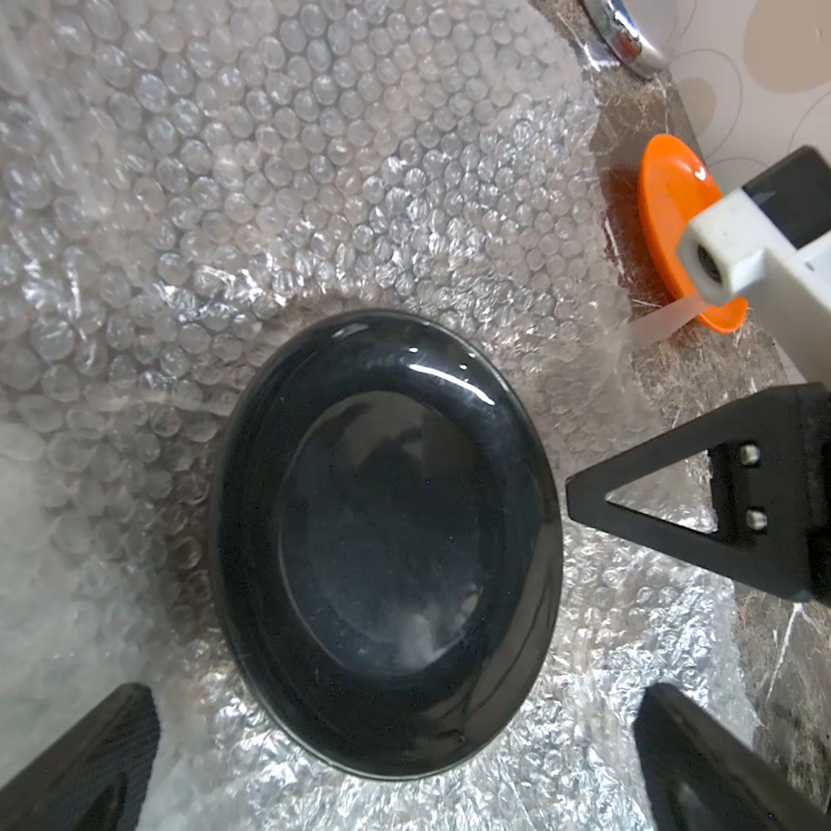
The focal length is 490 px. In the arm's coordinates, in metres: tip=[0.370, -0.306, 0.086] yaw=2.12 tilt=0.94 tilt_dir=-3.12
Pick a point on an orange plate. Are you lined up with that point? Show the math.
Orange plate: pixel (677, 189)
Spot straight below the gripper: (276, 672)
Error right in the picture ≈ 0.302 m
Error up in the picture ≈ 0.308 m
Picture right, in the arm's axes = (cos(yaw), sin(yaw)) = (cos(2.12), sin(2.12)) = (-0.522, 0.853)
Picture up, in the arm's axes = (-sin(yaw), cos(yaw)) = (-0.853, -0.522)
Move = error right × picture right + error up × picture up = 0.302 × (-0.522, 0.853) + 0.308 × (-0.853, -0.522) = (-0.420, 0.097) m
Target = tip + move = (0.370, -0.306) + (-0.420, 0.097) = (-0.050, -0.209) m
Distance to move = √((-0.420)² + 0.097²) = 0.431 m
Lined up (within 0.02 m)? 0.431 ≥ 0.02, so no
